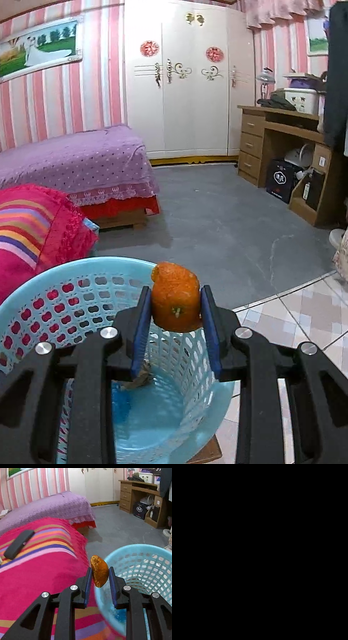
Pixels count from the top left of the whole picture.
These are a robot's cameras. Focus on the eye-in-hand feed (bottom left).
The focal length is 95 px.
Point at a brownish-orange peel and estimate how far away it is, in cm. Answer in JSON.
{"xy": [99, 574], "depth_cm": 11.1}
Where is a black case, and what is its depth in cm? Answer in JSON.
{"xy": [18, 544], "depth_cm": 24.2}
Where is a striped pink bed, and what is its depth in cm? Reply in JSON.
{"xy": [31, 572], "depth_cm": 17.7}
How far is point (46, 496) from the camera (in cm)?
216.4
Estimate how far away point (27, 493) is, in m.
1.808
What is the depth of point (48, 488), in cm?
207.2
